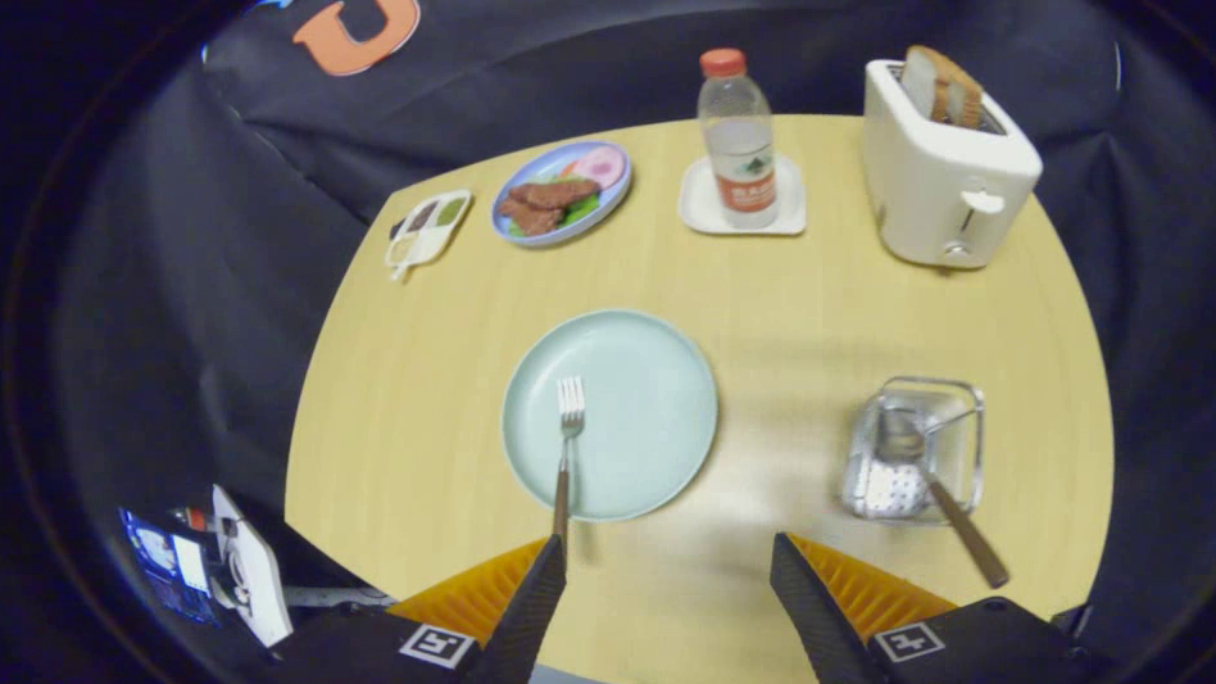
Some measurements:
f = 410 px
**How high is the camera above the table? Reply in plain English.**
It's 12.9 inches up.

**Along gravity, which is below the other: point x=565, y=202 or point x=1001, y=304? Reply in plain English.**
Point x=1001, y=304 is lower.

